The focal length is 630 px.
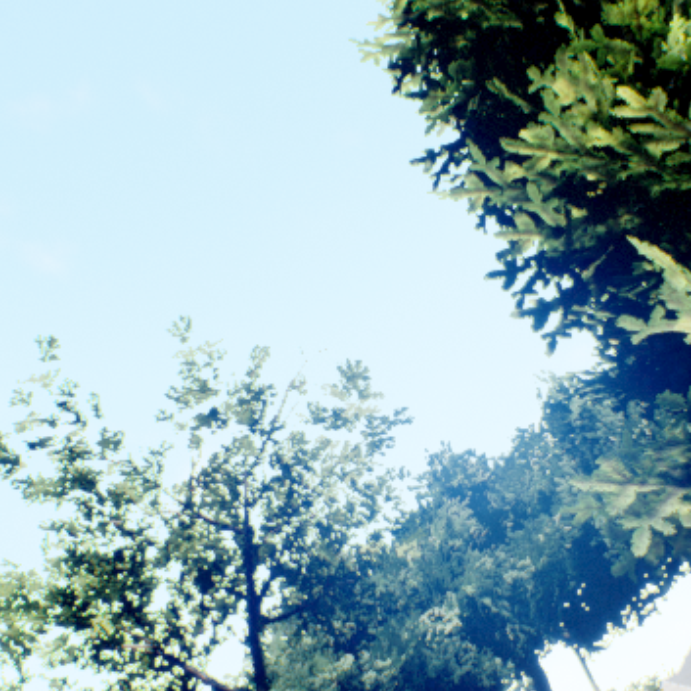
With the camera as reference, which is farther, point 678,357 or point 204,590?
point 204,590

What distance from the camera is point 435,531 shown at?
47724mm

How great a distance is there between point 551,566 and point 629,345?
3969 centimetres

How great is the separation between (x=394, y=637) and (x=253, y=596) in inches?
642

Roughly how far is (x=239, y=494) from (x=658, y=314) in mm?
20895

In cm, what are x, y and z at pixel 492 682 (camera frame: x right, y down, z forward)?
(971, 2261, 3855)

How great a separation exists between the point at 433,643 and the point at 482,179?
35.4m

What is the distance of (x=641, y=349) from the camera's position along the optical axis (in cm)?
944

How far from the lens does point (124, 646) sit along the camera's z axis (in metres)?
27.7

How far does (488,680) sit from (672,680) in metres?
44.4

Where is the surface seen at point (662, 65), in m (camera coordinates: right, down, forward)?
(3.88, -3.38, 7.58)

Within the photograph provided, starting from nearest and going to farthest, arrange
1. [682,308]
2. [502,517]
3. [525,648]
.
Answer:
1. [682,308]
2. [525,648]
3. [502,517]

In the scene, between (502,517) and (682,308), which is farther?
(502,517)

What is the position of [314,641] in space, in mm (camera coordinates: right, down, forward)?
(-2404, 22930, 46921)

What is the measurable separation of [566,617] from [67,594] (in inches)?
1696

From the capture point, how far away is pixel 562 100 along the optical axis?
1004cm

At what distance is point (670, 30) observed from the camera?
846 centimetres

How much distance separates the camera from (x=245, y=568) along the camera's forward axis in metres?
25.2

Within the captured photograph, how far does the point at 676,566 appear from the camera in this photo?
7536 mm

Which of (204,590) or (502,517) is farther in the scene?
(502,517)

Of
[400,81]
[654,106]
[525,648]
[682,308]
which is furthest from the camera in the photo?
[525,648]

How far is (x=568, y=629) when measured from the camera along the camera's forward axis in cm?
4734

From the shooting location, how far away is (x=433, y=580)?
150ft
